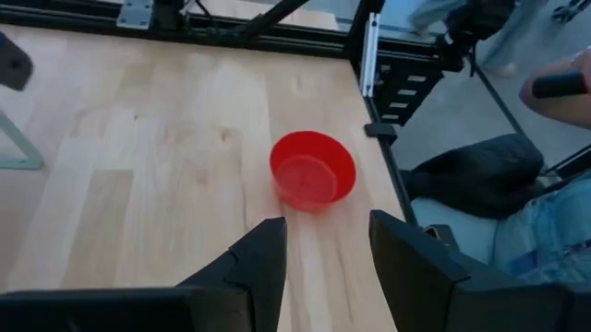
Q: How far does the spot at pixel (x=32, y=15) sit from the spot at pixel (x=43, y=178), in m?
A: 0.316m
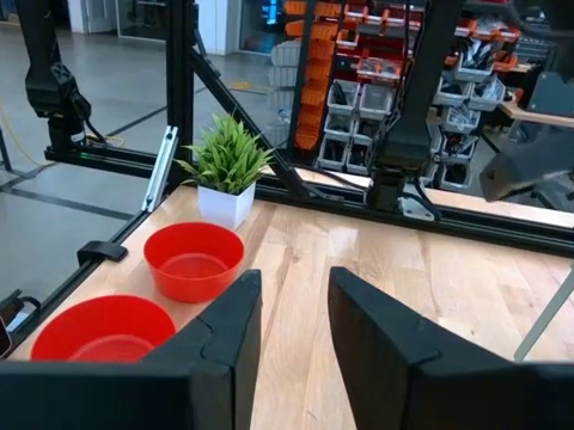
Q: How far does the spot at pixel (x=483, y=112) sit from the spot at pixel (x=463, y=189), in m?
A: 0.427m
